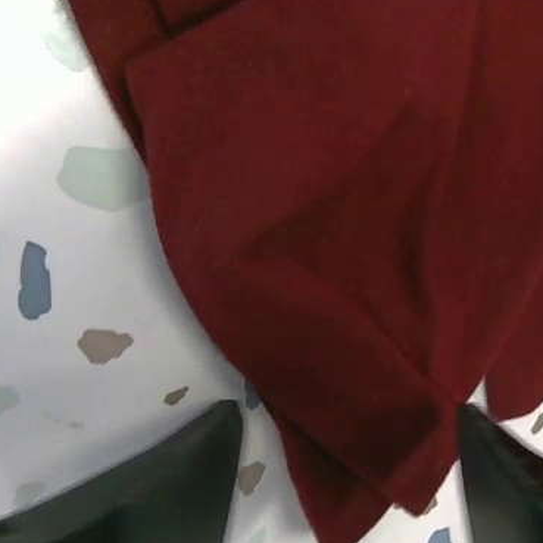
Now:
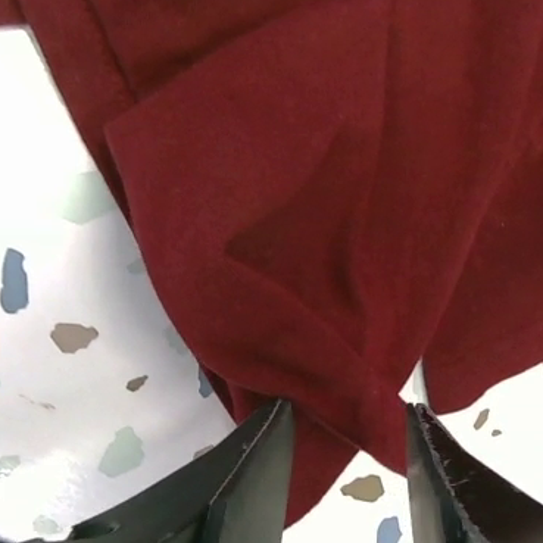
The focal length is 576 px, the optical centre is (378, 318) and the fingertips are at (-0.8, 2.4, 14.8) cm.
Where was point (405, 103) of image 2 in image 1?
[490, 71]
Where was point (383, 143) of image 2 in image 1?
[463, 117]
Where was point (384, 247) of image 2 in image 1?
[459, 240]
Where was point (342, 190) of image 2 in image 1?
[417, 174]
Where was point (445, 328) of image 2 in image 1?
[511, 327]
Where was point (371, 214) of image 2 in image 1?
[446, 201]
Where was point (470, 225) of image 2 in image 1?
out of view
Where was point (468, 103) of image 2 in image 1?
out of view
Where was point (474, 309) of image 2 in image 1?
[542, 305]
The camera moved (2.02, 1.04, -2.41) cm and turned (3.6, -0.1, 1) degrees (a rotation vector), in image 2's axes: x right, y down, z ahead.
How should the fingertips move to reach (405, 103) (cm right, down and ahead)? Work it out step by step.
Match in image 1: (490, 71)
Lens distortion: small
Corrected for the turn = (490, 71) rotated by (-3.6, 0.1, -1) degrees = (484, 111)
Disparity in x = 484 − 405 = 79 px
Pixels from centre = 484 − 378 = 106 px
Depth = (focal length × move right − pixels from centre × move ahead) / disparity = (576 × 2.02 − 106 × (-2.41)) / 79 = (1163.52 − (-255.46)) / 79 = 1418.98 / 79 = 18.0 cm
Right of the camera = (x − centre x) × depth / focal length = (405 − 378) × 18.0 / 576 = 0.8 cm
Down from the camera = (y − centre y) × depth / focal length = (103 − 318) × 18.0 / 576 = -6.7 cm
Offset = (right, down, depth) − fingertips = (0.8, -6.7, 18.0) − (-0.8, 2.4, 14.8) = (1.6, -9.1, 3.2) cm
Between the fingers? no
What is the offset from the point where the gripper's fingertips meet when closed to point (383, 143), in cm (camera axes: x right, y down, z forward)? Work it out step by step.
Match in image 1: (463, 117)
Lens distortion: small
Corrected for the turn = (463, 117) rotated by (-3.6, 0.1, -1) degrees = (459, 155)
Disparity in x = 459 − 383 = 76 px
Pixels from centre = 459 − 378 = 81 px
Depth = (focal length × move right − pixels from centre × move ahead) / disparity = (576 × 2.02 − 81 × (-2.41)) / 76 = (1163.52 − (-195.21)) / 76 = 1358.73 / 76 = 17.9 cm
Right of the camera = (x − centre x) × depth / focal length = (383 − 378) × 17.9 / 576 = 0.2 cm
Down from the camera = (y − centre y) × depth / focal length = (143 − 318) × 17.9 / 576 = -5.4 cm
Offset = (right, down, depth) − fingertips = (0.2, -5.4, 17.9) − (-0.8, 2.4, 14.8) = (1.0, -7.8, 3.1) cm
Between the fingers? no
